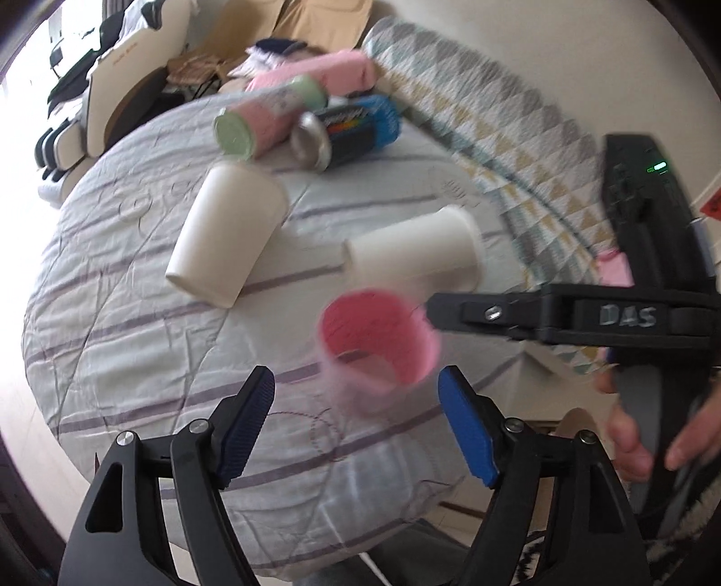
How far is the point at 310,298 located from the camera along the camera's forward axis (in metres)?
0.201

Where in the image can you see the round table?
(113, 316)

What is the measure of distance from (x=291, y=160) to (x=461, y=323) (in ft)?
0.786

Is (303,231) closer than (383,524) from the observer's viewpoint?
No

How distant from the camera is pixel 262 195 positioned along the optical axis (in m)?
0.167

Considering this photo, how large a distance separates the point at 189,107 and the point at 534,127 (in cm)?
116.3

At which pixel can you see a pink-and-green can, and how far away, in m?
(266, 120), 0.214 m

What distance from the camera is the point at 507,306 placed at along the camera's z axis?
3.73 inches

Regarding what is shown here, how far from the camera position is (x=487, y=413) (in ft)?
0.261

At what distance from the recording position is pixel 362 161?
280 mm

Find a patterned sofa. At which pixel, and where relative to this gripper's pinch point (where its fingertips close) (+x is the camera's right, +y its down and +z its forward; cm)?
(496, 149), offset (58.6, -64.1, 78.6)

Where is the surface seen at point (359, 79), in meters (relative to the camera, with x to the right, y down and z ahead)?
(0.025, -0.906, 0.899)

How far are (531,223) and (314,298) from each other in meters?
1.025

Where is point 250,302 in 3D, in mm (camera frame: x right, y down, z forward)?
(-74, 4, 189)

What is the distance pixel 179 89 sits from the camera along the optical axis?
1211 mm

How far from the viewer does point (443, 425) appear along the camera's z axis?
18.0 centimetres

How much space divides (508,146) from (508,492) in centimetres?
122.1

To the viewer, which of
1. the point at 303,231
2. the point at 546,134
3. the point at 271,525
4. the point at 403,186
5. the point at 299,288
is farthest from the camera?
the point at 546,134

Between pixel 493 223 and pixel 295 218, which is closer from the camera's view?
pixel 295 218

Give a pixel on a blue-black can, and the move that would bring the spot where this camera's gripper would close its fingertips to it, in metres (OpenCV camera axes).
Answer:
(347, 133), offset (-0.006, -0.188, 0.098)

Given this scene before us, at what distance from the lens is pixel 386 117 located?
0.249m
